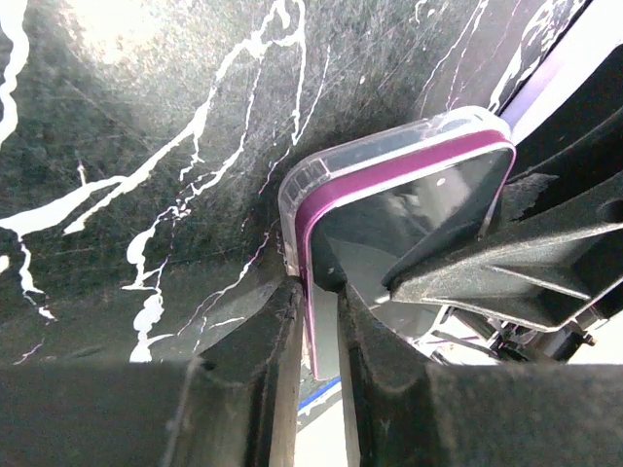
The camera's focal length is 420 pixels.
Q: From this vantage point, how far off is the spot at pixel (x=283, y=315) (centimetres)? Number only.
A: 10.5
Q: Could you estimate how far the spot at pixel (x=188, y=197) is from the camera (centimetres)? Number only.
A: 9.8
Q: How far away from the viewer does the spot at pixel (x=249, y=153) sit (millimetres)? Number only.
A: 104
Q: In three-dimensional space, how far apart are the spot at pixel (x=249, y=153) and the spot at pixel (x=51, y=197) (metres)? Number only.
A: 0.044
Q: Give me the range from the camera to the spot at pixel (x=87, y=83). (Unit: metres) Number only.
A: 0.067
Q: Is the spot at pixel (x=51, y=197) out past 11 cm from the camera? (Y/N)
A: N
